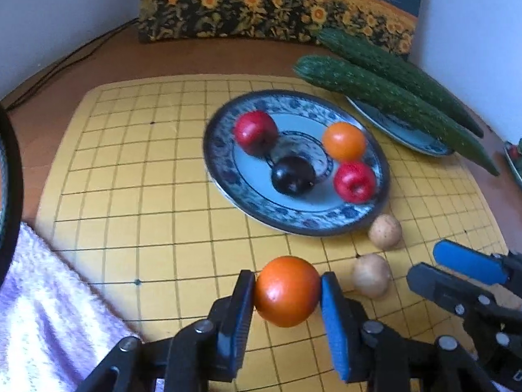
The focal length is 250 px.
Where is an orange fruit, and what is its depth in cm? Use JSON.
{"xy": [286, 290], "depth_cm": 10.4}
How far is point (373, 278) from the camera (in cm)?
13.7
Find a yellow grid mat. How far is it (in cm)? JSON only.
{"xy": [131, 199], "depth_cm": 14.7}
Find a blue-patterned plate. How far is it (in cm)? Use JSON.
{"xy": [230, 174], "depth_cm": 16.6}
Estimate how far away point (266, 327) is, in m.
0.130
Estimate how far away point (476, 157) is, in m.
0.232
